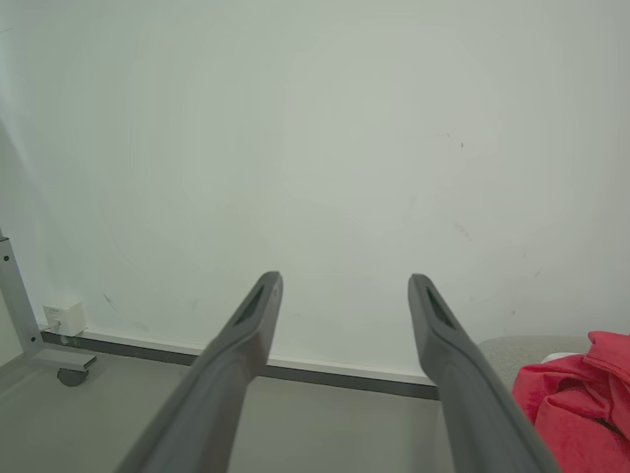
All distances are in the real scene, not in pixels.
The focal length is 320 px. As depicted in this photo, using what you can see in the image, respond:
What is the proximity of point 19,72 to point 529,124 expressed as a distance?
3.580ft

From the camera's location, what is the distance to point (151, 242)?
82.1cm

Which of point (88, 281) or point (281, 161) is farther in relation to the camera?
point (88, 281)

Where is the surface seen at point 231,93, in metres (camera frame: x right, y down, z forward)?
(-0.162, -0.280, 0.669)

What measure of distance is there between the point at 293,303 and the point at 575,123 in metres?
0.666

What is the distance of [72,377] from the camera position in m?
0.827

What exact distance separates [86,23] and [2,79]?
29.1cm

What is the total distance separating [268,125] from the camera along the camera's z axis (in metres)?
0.666

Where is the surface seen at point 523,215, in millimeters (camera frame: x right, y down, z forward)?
(398, -43, 576)

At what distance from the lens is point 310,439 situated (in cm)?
65.1

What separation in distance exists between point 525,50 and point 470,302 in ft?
1.549

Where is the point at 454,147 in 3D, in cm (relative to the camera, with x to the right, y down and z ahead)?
(25.8, -16.6, 58.2)

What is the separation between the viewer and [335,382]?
789 millimetres

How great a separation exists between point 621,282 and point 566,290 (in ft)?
0.342

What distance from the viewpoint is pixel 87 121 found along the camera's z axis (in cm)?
77.6

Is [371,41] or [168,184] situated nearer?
[371,41]

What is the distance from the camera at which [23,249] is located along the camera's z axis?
37.17 inches

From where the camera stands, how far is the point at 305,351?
2.598 ft

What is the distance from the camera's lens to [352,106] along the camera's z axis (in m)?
0.613

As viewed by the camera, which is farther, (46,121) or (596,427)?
(46,121)

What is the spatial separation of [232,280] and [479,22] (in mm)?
713

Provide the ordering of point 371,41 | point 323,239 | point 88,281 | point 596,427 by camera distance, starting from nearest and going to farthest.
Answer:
point 596,427 → point 371,41 → point 323,239 → point 88,281

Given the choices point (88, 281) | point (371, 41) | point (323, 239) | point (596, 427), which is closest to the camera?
point (596, 427)
